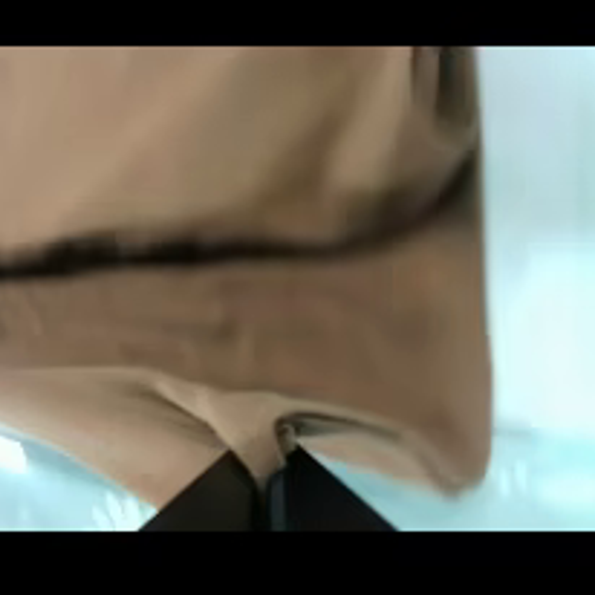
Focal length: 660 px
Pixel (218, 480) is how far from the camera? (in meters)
0.154 m.

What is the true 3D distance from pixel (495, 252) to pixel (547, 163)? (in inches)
1.2 in.

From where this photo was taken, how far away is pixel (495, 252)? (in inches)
8.2 in.

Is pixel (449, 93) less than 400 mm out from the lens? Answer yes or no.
Yes.

